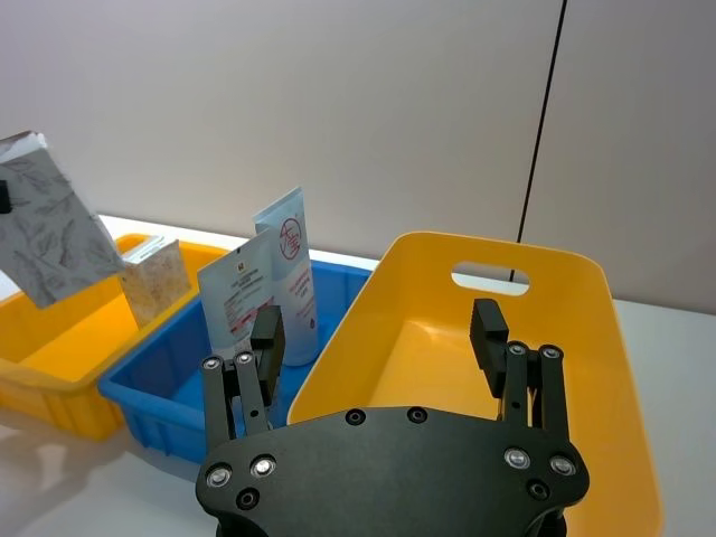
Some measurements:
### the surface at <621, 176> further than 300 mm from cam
yes

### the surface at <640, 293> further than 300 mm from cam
yes

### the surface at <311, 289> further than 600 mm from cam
no

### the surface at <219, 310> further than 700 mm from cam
no

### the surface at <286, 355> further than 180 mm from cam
yes

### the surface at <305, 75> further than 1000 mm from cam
no

